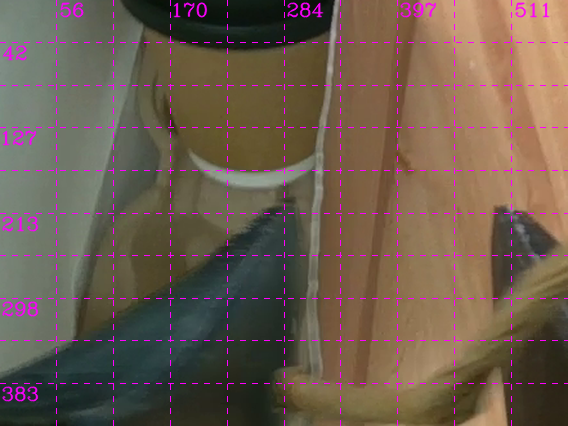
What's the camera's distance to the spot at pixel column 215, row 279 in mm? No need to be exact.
111

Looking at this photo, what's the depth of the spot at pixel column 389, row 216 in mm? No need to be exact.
397

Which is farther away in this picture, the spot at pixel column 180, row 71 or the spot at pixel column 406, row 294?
spot at pixel column 406, row 294

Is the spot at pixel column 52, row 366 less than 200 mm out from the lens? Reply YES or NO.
YES

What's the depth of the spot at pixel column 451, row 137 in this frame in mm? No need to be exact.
396

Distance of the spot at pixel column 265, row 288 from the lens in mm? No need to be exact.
117

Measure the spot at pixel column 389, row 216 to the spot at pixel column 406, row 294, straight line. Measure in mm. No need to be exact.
37

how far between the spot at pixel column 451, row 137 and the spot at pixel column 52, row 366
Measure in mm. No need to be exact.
331

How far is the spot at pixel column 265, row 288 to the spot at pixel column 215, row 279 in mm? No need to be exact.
9

